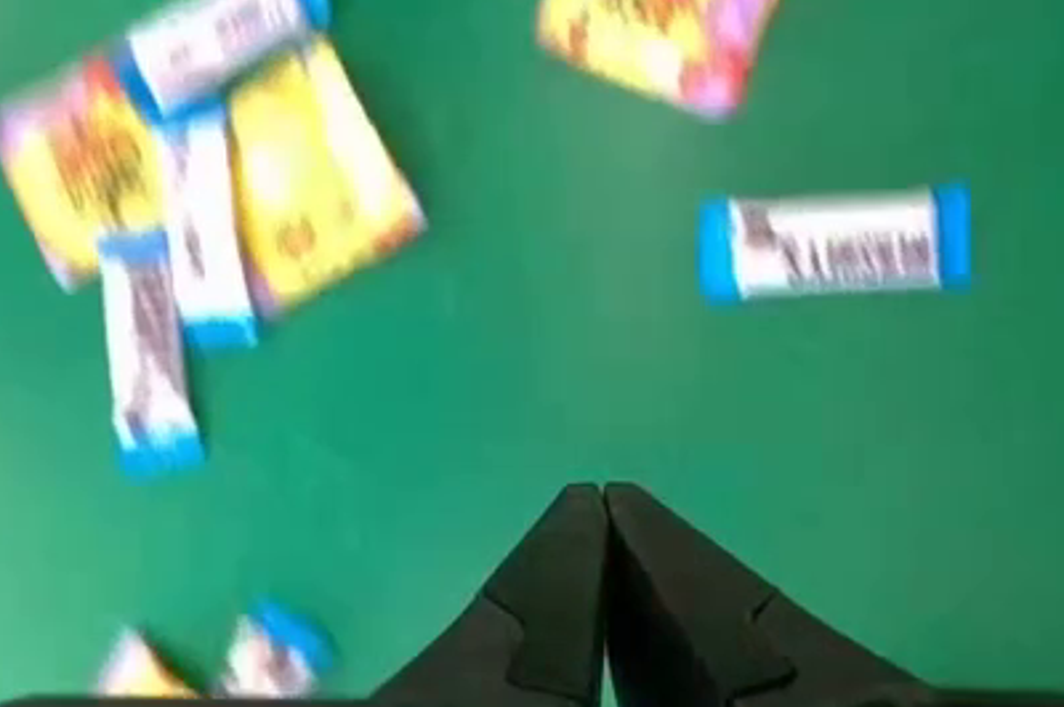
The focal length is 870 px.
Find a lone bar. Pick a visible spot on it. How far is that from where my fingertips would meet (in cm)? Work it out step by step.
Where the fingertips would meet: pixel (609, 528), depth ~ 11.0 cm
Lone bar: pixel (839, 248), depth ~ 31.6 cm
Forward = object depth - fingertip depth = 31.6 - 11.0 = 20.6 cm
Right of the fingertips ~ 10.3 cm
Down from the fingertips ~ -6.7 cm
Total distance = sqrt(forward**2 + right**2 + down**2) = sqrt(20.6**2 + 10.3**2 + (-6.7)**2) = 24.0 cm
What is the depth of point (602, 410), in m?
0.324
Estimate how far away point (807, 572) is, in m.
0.310
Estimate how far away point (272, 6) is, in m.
0.345
